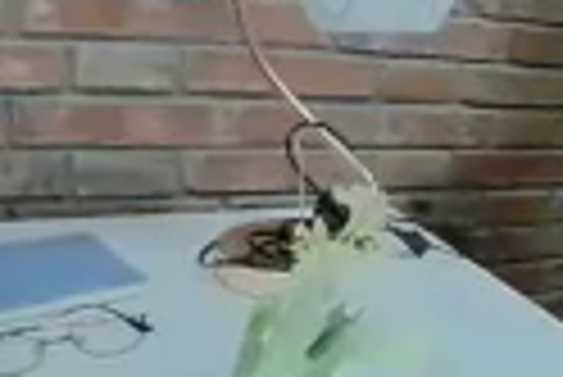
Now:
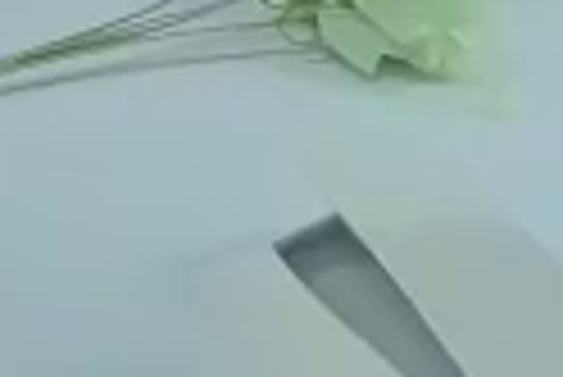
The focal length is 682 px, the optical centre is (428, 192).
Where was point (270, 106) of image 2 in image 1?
out of view
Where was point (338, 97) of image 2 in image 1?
out of view
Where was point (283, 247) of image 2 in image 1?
out of view
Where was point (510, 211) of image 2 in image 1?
out of view
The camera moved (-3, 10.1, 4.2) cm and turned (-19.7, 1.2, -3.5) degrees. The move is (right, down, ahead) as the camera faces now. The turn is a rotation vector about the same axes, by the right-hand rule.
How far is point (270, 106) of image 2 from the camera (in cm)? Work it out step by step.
In image 1: out of view, so can't triangulate
Depth ~ 26.6 cm
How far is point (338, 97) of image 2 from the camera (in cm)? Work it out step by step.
In image 1: out of view, so can't triangulate
Depth ~ 28.1 cm
